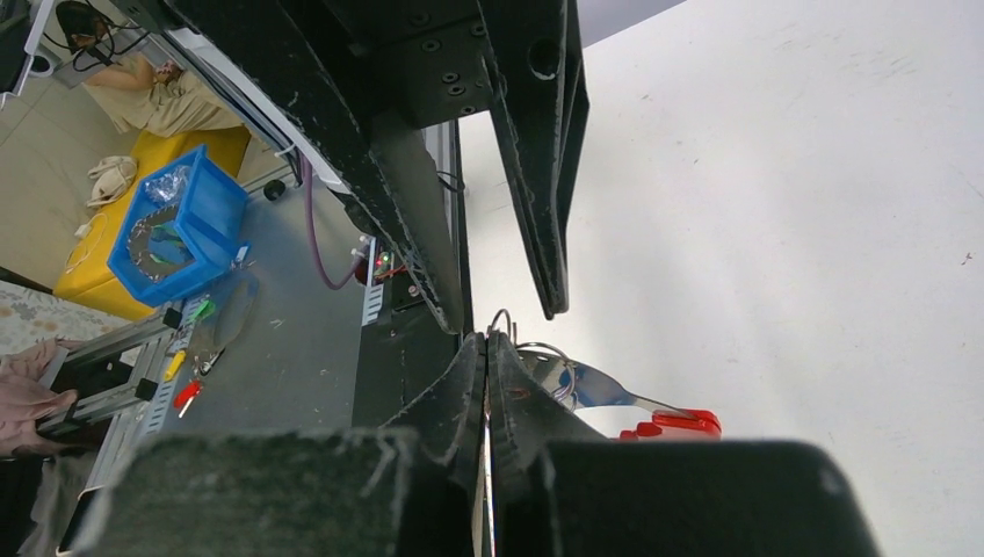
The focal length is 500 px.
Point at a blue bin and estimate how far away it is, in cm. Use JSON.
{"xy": [214, 202], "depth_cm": 83.5}
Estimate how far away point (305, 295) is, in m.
0.700
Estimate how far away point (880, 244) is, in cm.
40.4
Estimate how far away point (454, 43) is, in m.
0.140
